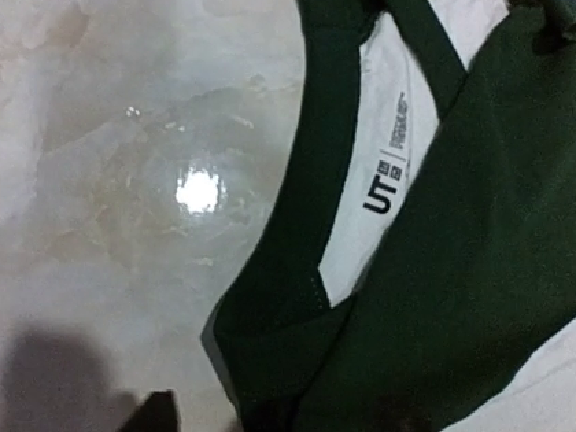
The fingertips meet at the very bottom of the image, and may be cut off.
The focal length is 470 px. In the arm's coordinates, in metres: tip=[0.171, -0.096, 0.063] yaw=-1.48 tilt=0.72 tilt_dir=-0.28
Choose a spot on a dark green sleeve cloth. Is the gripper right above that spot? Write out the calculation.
Dark green sleeve cloth: pixel (535, 203)
Where the gripper would land: (225, 372)
Offset right in the image ≈ 0.141 m
Offset up in the image ≈ 0.062 m
Image right, in the arm's axes = (cos(yaw), sin(yaw)) = (cos(-1.48), sin(-1.48)) = (0.091, -0.996)
Image up, in the arm's axes = (-sin(yaw), cos(yaw)) = (0.996, 0.091)
Move = offset right · image right + offset up · image up = 0.141 · (0.091, -0.996) + 0.062 · (0.996, 0.091) = (0.075, -0.135) m
Target = tip + move = (0.171, -0.096) + (0.075, -0.135) = (0.246, -0.231) m
Distance to move = √(0.075² + (-0.135)²) = 0.154 m
Lined up (within 0.02 m)? 0.154 ≥ 0.02, so no
